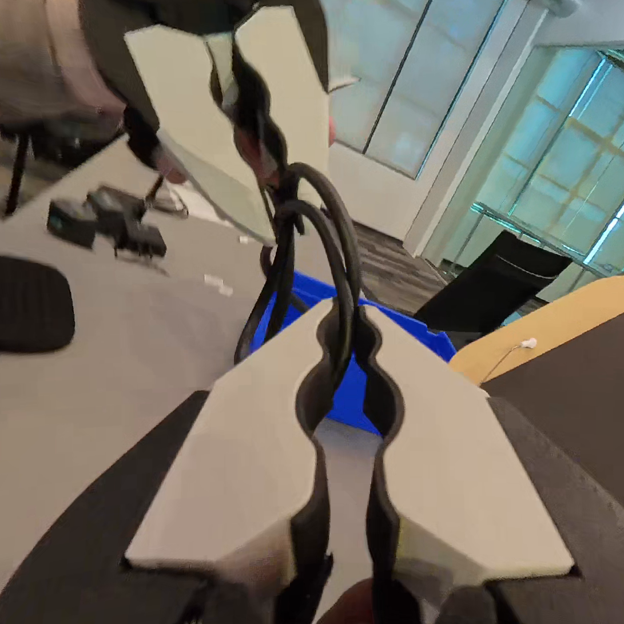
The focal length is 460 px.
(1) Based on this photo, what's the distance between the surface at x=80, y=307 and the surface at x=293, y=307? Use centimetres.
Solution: 26.2
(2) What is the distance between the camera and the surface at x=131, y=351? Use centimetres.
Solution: 54.9
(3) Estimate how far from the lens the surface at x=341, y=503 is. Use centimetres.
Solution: 45.6
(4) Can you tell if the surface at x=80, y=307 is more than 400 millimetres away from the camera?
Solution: yes
